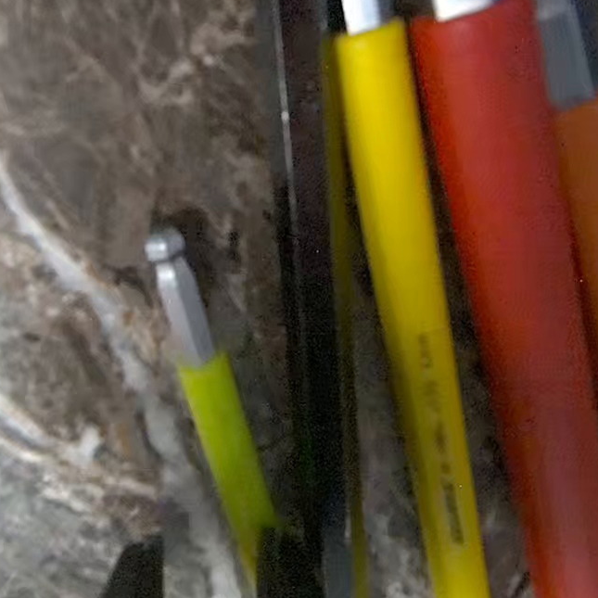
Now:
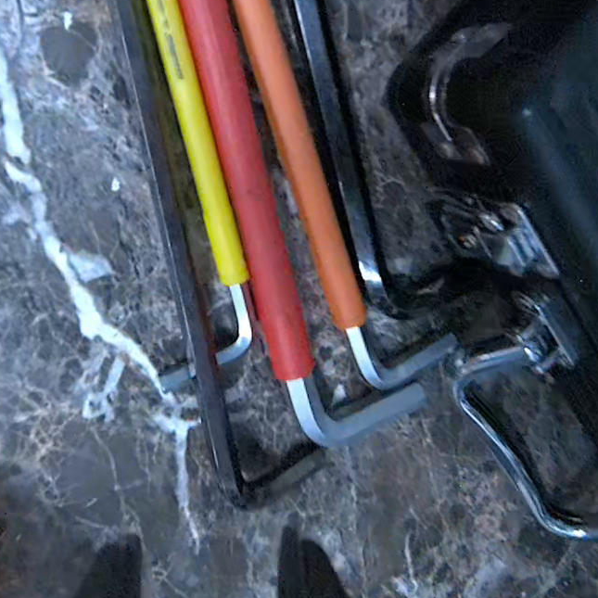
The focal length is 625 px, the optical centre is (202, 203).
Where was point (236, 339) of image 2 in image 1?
out of view
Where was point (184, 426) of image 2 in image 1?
out of view
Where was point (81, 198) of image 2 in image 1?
out of view
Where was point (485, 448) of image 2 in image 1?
out of view
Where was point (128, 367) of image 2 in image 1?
out of view
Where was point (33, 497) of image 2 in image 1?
out of view
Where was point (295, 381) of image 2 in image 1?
out of view
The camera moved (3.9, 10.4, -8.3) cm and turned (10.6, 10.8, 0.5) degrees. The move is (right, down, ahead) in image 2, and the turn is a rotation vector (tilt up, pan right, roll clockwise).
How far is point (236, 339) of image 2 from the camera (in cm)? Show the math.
Match in image 1: out of view, so can't triangulate
Estimated depth ≈ 20.6 cm
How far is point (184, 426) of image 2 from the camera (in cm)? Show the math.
Match in image 1: out of view, so can't triangulate
Estimated depth ≈ 21.1 cm
